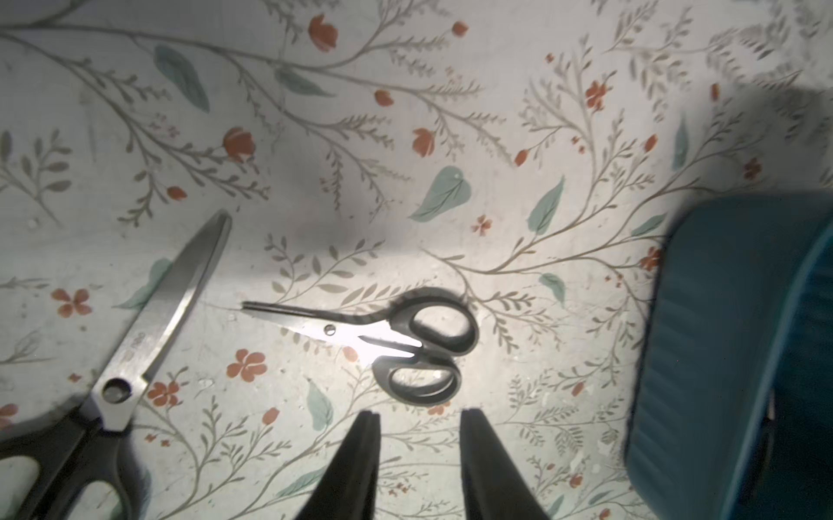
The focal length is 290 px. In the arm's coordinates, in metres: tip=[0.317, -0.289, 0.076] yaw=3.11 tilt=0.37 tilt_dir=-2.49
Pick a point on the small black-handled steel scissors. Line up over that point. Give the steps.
Small black-handled steel scissors: pixel (383, 342)
Spot straight below the gripper: (383, 336)
Offset right in the picture ≈ 0.000 m
Offset up in the picture ≈ -0.002 m
Picture right, in the arm's axes = (cos(yaw), sin(yaw)) = (cos(3.11), sin(3.11)) = (-1.000, 0.032)
Picture up, in the arm's axes = (-sin(yaw), cos(yaw)) = (-0.032, -1.000)
Move = offset right · picture right + offset up · picture up = 0.000 · (-1.000, 0.032) + (-0.002) · (-0.032, -1.000) = (0.000, 0.002) m
New position = tip + move = (0.317, -0.289) + (0.000, 0.002) = (0.317, -0.287) m
Length of the move = √(0.000² + 0.002²) = 0.002 m
Lined up already (within 0.02 m)? 0.002 < 0.02, so yes
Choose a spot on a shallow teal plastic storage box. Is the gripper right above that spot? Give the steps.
Shallow teal plastic storage box: pixel (721, 337)
Spot straight below the gripper: (383, 336)
Offset right in the picture ≈ 0.170 m
Offset up in the picture ≈ -0.002 m
Picture right, in the arm's axes = (cos(yaw), sin(yaw)) = (cos(3.11), sin(3.11)) = (-1.000, 0.032)
Picture up, in the arm's axes = (-sin(yaw), cos(yaw)) = (-0.032, -1.000)
Move = offset right · picture right + offset up · picture up = 0.170 · (-1.000, 0.032) + (-0.002) · (-0.032, -1.000) = (-0.170, 0.007) m
New position = tip + move = (0.317, -0.289) + (-0.170, 0.007) = (0.147, -0.282) m
Length of the move = √((-0.170)² + 0.007²) = 0.170 m
Lined up (within 0.02 m)? 0.170 ≥ 0.02, so no
